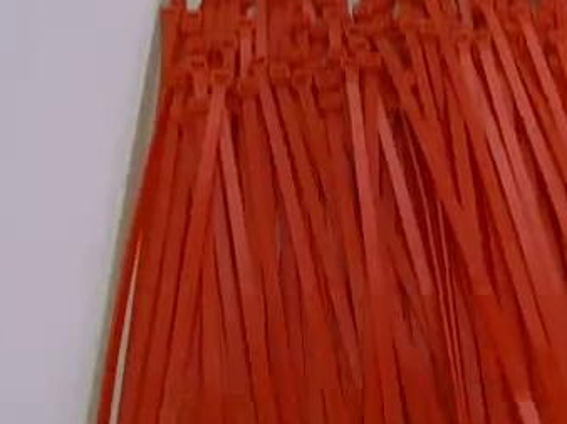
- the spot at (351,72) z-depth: 0.30 m.
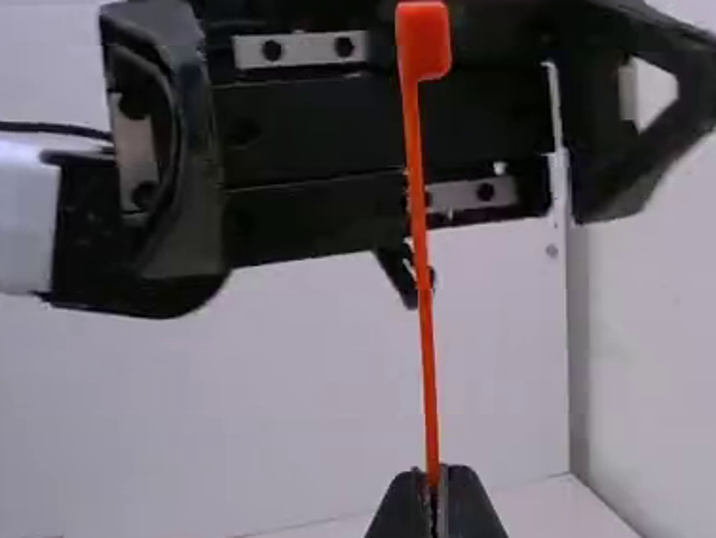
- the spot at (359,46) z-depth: 0.21 m.
